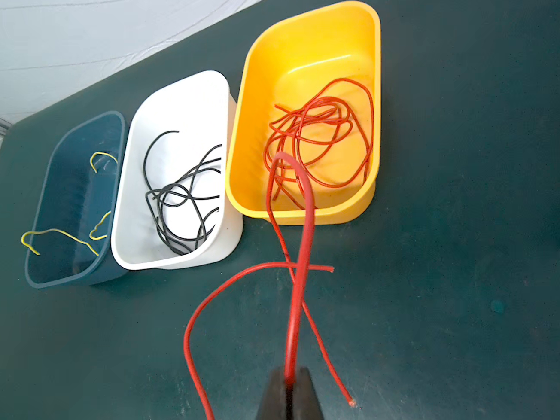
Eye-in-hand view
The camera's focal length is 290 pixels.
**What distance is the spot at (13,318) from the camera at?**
50.3 cm.

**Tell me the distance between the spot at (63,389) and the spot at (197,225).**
28.3 cm.

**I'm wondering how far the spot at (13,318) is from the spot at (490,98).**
75.5 cm.

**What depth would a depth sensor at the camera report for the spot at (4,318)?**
51.3 cm.

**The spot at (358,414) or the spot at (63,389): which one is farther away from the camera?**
The spot at (63,389).

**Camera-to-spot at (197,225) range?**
39.8 cm.

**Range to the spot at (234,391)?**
30.5 cm.

